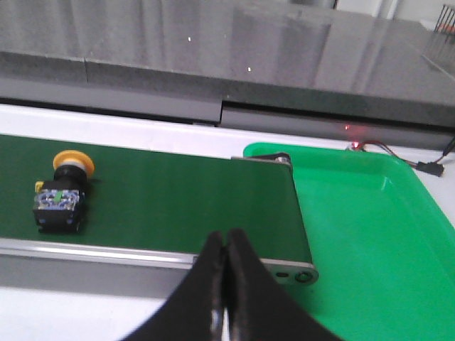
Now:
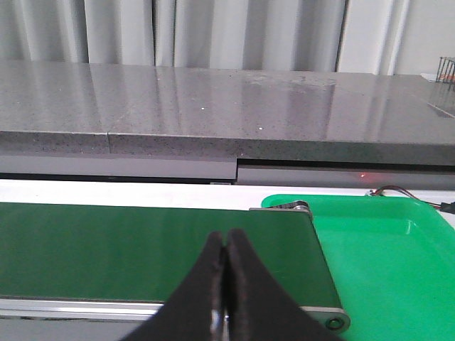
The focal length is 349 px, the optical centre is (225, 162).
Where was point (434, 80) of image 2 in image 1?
[432, 29]
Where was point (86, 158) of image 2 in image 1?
[61, 85]
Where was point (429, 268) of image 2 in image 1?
[397, 224]
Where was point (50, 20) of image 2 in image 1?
out of view
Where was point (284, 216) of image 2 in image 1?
[265, 168]
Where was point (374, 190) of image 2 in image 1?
[356, 144]
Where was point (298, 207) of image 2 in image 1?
[279, 159]
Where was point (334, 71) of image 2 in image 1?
[332, 8]
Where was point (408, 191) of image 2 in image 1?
[388, 147]
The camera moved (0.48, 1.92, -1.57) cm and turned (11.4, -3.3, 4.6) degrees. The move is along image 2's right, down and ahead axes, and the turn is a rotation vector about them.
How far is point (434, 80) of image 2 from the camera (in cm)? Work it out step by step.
Match in image 1: (432, 29)
Lens distortion: small
Corrected for the turn = (432, 29) rotated by (-11.4, 3.3, -4.6) degrees = (438, 84)
Disparity in x = 438 − 434 = 4 px, too small to triangulate
Estimated depth ≈ 108.5 cm
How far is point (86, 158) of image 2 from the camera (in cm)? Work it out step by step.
Match in image 1: (61, 85)
Lens distortion: small
Corrected for the turn = (61, 85) rotated by (-11.4, 3.3, -4.6) degrees = (85, 169)
Disparity in y = 169 − 158 = 11 px
Pixels from centre = 169 − 162 = 7 px
Depth = (focal length × move down − pixels from centre × move ahead) / disparity = (349 × 1.92 − 7 × (-1.57)) / 11 = (670.08 − (-10.99)) / 11 = 681.07 / 11 = 61.9 cm
